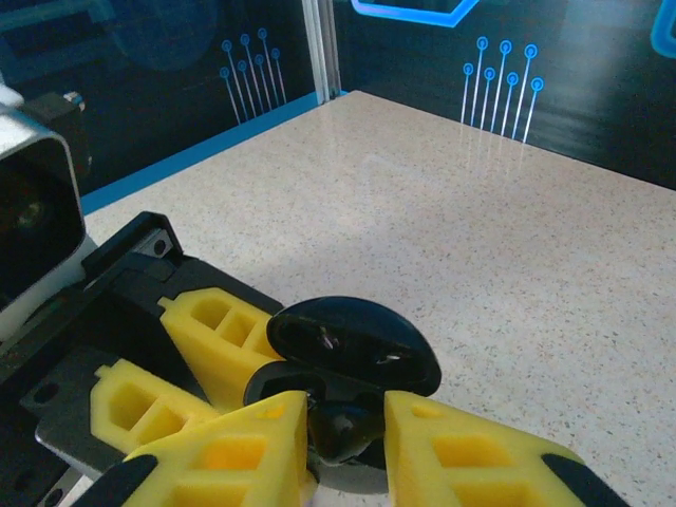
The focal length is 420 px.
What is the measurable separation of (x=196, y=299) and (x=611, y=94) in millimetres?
566

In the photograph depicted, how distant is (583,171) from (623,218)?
102mm

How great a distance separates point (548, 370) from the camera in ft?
1.12

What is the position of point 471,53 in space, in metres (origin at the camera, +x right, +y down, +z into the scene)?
(0.195, -0.303, 0.607)

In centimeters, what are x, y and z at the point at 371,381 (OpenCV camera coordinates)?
(0.8, 3.3, 11.0)

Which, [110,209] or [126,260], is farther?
[110,209]

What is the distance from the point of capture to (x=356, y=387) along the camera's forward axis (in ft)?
0.36

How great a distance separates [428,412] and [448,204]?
46.9 cm

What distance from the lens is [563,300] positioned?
0.39 metres

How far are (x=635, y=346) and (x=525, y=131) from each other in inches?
14.44

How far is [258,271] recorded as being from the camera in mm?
469

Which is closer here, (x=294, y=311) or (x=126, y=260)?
(x=294, y=311)

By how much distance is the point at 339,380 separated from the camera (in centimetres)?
11.0

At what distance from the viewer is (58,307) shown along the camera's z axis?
0.411ft

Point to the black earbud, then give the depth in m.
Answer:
[340, 428], 0.087 m

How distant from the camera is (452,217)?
503 mm

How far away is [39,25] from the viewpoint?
531mm
